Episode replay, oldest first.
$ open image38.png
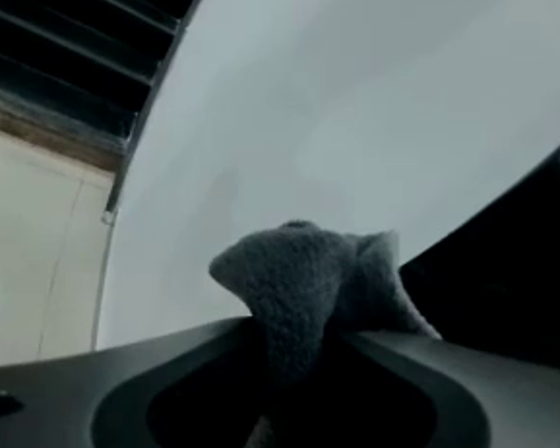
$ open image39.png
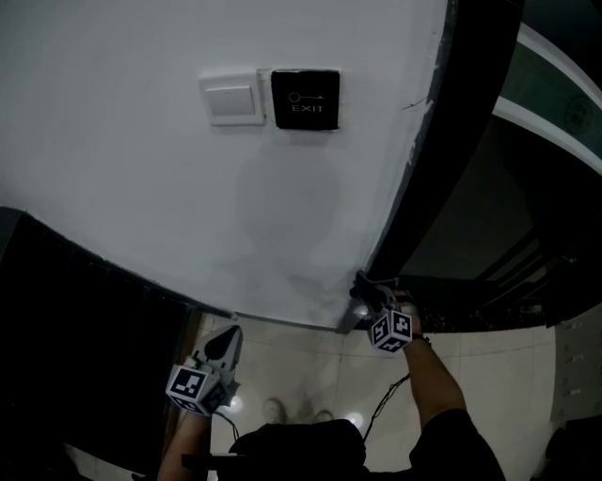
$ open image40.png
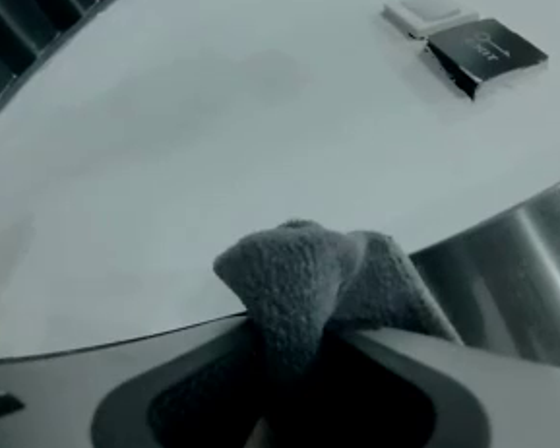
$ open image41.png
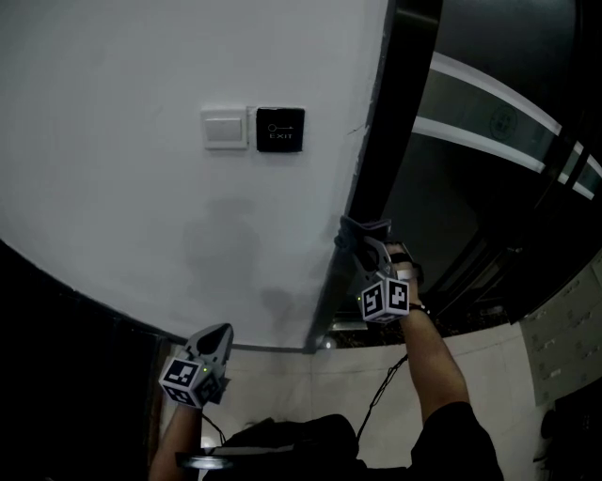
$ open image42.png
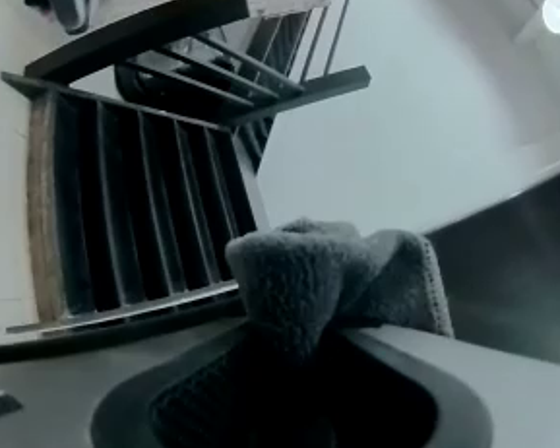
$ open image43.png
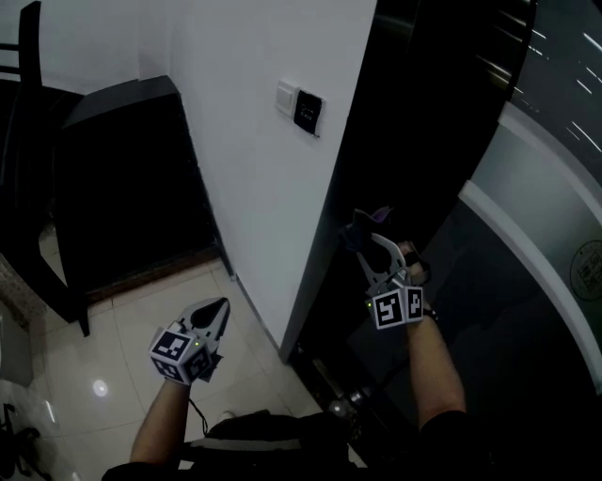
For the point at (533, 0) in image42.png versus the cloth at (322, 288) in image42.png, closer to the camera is the cloth at (322, 288) in image42.png.
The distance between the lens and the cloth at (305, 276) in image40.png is 0.095 m.
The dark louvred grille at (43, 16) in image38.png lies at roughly 0.770 m from the camera.
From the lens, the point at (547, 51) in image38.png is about 0.086 m away.
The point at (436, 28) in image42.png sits 3.192 m from the camera.
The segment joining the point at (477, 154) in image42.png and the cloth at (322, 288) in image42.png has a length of 3.902 m.
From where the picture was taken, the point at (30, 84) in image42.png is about 1.119 m away.
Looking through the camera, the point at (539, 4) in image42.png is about 2.483 m away.
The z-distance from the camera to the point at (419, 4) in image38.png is 0.150 m.
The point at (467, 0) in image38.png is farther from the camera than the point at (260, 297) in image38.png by 0.024 m.
